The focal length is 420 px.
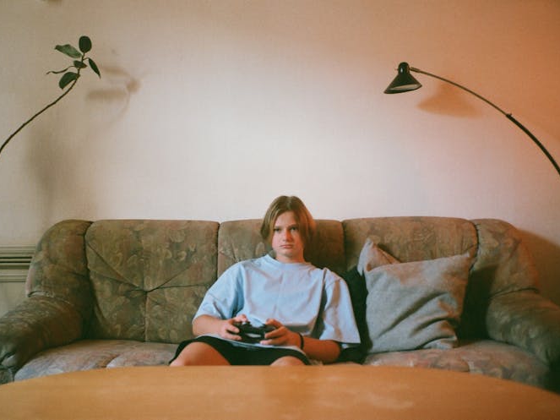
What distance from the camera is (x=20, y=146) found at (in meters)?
2.37

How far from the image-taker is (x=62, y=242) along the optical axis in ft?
6.51

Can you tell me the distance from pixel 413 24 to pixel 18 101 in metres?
2.25

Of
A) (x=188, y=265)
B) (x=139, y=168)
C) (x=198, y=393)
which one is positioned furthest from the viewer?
(x=139, y=168)

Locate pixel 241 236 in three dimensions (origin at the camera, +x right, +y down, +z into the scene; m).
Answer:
(-0.19, 0.13, 2.03)

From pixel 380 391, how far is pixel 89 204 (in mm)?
2007

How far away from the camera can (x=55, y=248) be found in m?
1.97

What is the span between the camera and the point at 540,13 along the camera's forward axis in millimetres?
2323

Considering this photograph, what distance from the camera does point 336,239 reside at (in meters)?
2.04

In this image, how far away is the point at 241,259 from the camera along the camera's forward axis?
1.99m

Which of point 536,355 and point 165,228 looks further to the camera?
point 165,228

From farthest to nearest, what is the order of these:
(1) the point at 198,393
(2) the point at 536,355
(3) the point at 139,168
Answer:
(3) the point at 139,168
(2) the point at 536,355
(1) the point at 198,393

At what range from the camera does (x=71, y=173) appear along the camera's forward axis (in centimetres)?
236

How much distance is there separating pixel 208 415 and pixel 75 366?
0.99m

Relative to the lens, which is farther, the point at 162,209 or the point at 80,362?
the point at 162,209

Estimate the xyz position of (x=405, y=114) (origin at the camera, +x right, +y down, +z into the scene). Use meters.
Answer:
(0.69, -0.53, 2.34)

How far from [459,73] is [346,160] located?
77cm

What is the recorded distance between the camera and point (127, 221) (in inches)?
81.7

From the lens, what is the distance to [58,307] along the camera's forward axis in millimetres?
1810

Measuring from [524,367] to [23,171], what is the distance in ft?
8.44

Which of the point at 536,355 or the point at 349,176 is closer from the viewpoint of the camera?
the point at 536,355

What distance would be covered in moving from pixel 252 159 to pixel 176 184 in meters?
0.45

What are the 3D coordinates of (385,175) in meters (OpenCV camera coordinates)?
(0.58, -0.19, 2.34)
